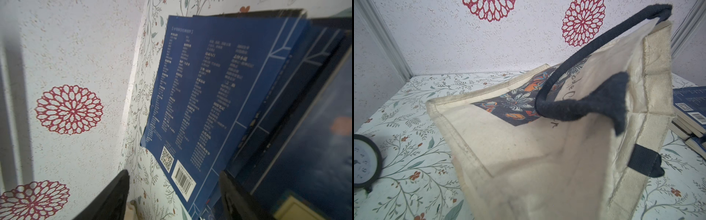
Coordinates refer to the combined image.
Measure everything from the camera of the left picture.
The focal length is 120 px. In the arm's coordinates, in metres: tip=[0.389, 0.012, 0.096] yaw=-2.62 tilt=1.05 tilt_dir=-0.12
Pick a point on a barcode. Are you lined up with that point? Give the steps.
Barcode: at (183, 178)
Going straight down, the gripper lands at: (210, 166)
Offset right in the picture ~ -0.037 m
Offset up in the picture ~ -0.024 m
Picture right, in the arm's axes = (cos(yaw), sin(yaw)) = (cos(-2.62), sin(-2.62)) = (-0.867, -0.498)
Picture up, in the arm's axes = (-sin(yaw), cos(yaw)) = (0.498, -0.867)
Move = offset right * picture right + offset up * picture up = -0.037 * (-0.867, -0.498) + (-0.024) * (0.498, -0.867) = (0.020, 0.039) m
Target = tip + move = (0.389, 0.012) + (0.020, 0.039) = (0.409, 0.051) m
Distance to move = sqrt(0.020**2 + 0.039**2) = 0.044 m
Lined up (within 0.02 m)? 0.044 >= 0.02, so no
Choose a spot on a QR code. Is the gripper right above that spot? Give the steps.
QR code: at (166, 159)
Going straight down, the gripper lands at: (210, 166)
Offset right in the picture ~ -0.070 m
Offset up in the picture ~ -0.011 m (as if seen from straight overhead; perspective puts the point's pixel above the landing spot)
Picture right, in the arm's axes = (cos(yaw), sin(yaw)) = (cos(-2.62), sin(-2.62)) = (-0.867, -0.498)
Picture up, in the arm's axes = (-sin(yaw), cos(yaw)) = (0.498, -0.867)
Move = offset right * picture right + offset up * picture up = -0.070 * (-0.867, -0.498) + (-0.011) * (0.498, -0.867) = (0.055, 0.044) m
Target = tip + move = (0.389, 0.012) + (0.055, 0.044) = (0.444, 0.056) m
Distance to move = sqrt(0.055**2 + 0.044**2) = 0.070 m
Lined up (within 0.02 m)? 0.070 >= 0.02, so no
